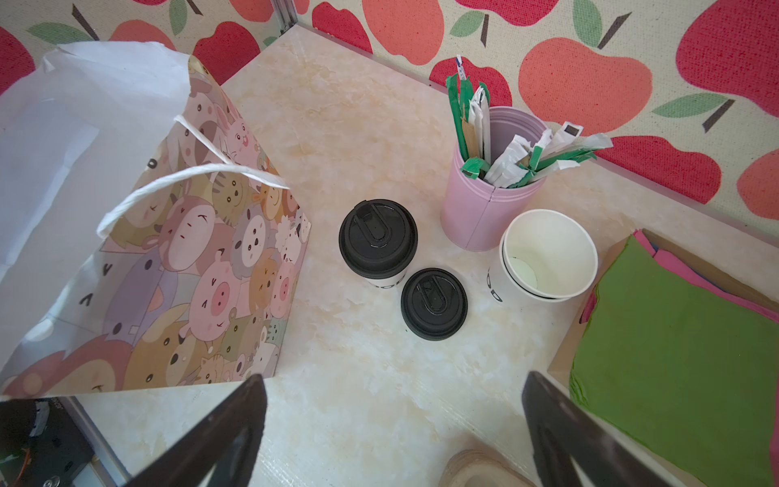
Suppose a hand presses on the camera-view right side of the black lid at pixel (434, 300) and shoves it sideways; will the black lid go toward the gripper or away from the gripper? Toward the gripper.
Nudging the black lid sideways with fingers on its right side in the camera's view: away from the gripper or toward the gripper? Toward the gripper.
